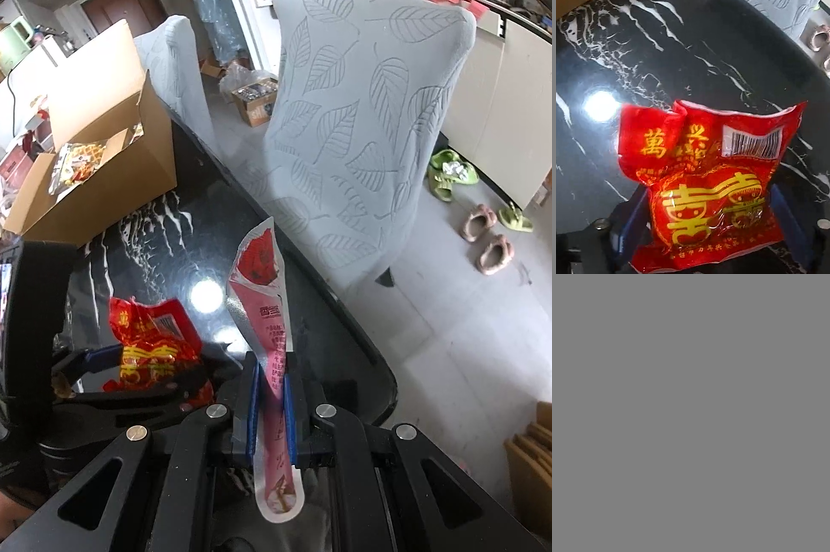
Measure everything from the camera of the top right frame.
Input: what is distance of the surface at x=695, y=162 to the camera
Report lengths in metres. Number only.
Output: 0.097
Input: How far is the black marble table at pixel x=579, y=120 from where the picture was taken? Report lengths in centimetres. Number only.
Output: 13.1
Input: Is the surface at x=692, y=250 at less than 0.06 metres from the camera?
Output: No
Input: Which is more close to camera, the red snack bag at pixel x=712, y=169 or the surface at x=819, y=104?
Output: red snack bag at pixel x=712, y=169
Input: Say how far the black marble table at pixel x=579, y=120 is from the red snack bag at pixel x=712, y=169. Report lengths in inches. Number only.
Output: 4.0
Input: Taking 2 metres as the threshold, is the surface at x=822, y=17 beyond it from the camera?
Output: No
